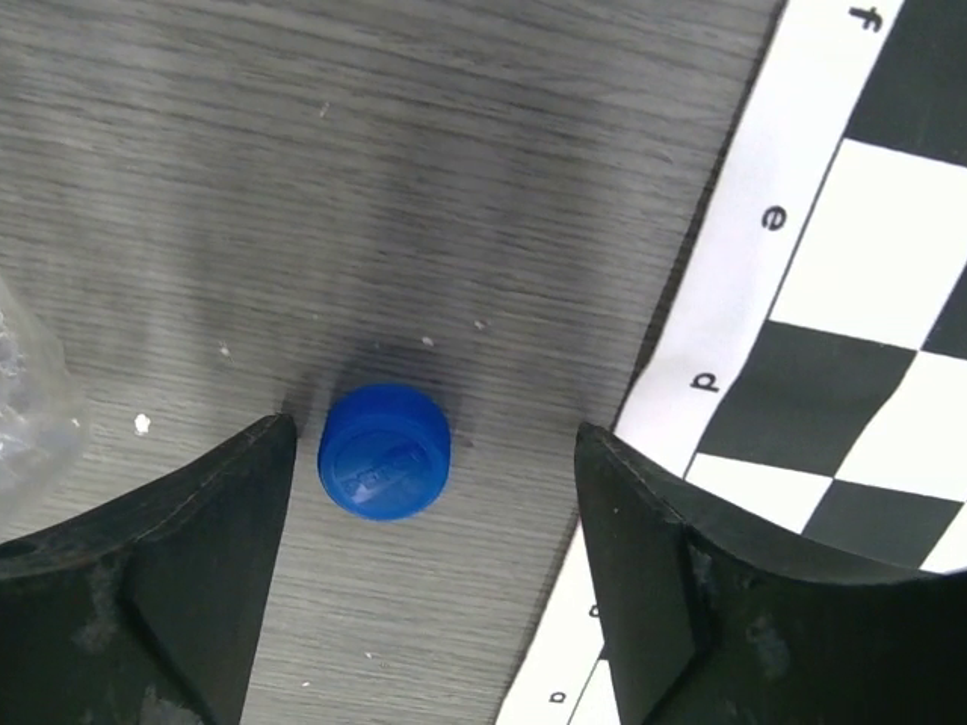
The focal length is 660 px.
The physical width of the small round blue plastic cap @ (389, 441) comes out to three centimetres.
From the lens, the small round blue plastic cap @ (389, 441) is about fourteen centimetres away.
